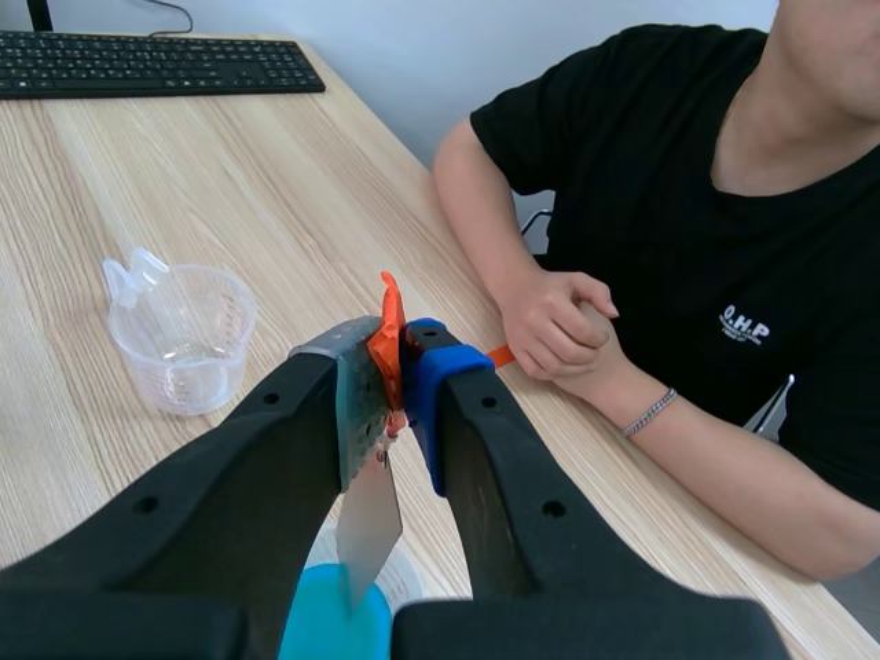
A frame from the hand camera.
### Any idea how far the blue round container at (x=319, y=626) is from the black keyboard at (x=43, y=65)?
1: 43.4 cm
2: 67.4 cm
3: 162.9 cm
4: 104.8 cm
2

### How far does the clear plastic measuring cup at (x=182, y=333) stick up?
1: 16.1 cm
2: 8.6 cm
2

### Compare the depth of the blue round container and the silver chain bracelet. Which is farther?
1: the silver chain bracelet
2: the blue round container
1

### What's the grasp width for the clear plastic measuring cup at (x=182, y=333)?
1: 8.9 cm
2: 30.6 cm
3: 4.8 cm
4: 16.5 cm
1

